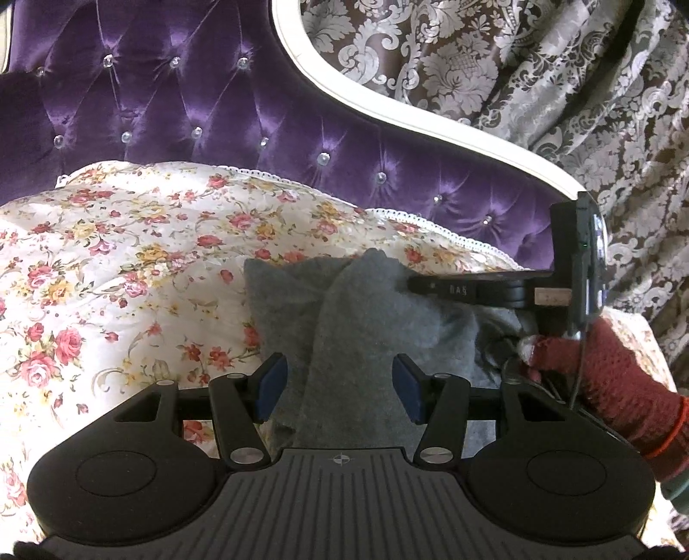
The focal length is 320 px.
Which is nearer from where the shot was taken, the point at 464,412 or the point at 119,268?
the point at 464,412

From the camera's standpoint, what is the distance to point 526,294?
0.19m

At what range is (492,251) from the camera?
501mm

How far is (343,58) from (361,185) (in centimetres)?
20.6

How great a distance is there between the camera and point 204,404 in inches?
3.45

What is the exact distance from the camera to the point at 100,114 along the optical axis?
0.29 meters

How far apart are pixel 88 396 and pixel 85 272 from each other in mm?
110

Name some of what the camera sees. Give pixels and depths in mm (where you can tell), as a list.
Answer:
- floral cover (129,266): 218 mm
- grey garment (378,327)

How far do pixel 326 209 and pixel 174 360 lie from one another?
0.870 feet

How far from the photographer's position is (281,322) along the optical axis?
208mm

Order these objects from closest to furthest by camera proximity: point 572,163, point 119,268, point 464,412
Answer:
point 464,412, point 119,268, point 572,163

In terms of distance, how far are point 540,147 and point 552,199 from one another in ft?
0.31

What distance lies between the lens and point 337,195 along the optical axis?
0.47m

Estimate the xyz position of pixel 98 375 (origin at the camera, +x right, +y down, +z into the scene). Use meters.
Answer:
(-0.141, 0.051, 0.144)

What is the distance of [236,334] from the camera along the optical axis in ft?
0.69

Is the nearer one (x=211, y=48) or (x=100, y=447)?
(x=100, y=447)

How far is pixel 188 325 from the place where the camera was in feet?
0.64

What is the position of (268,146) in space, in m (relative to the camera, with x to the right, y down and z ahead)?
(-0.101, -0.201, 0.418)
